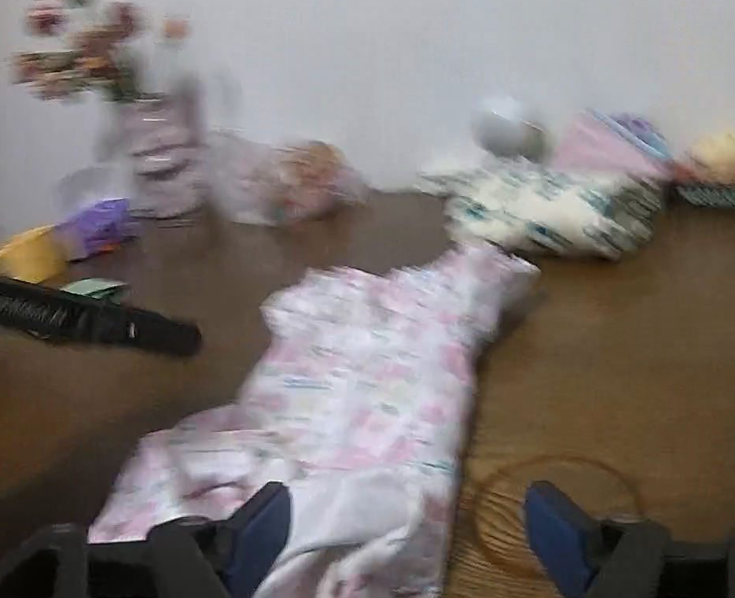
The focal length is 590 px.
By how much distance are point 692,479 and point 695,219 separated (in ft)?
1.340

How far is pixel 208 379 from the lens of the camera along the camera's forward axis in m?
0.371

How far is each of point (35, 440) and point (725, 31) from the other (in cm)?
78.7

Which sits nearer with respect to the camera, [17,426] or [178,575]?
[178,575]

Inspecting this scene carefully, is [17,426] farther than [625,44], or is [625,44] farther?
[625,44]

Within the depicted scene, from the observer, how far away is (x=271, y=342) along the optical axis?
405mm

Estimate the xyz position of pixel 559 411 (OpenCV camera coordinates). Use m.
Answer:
(0.098, 0.057, 0.287)

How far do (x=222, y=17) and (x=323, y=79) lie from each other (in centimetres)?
17.6

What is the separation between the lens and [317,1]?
684 millimetres

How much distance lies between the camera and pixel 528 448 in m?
0.264

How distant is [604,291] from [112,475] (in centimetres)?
35.3

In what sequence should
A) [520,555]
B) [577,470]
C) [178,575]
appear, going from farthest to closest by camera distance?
[577,470] → [520,555] → [178,575]

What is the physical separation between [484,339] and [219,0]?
63.5 cm

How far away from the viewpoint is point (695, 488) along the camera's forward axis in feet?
0.713

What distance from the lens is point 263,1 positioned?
2.304 feet

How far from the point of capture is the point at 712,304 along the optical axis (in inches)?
14.50

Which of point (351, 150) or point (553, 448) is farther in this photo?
point (351, 150)

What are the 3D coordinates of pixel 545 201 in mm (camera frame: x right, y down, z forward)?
(149, -84, 477)

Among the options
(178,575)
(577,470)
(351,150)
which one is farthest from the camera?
(351,150)

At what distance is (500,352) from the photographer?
1.148 feet

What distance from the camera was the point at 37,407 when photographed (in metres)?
0.371

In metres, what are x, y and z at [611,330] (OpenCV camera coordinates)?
(0.157, 0.018, 0.358)

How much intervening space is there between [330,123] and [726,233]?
49.5 cm
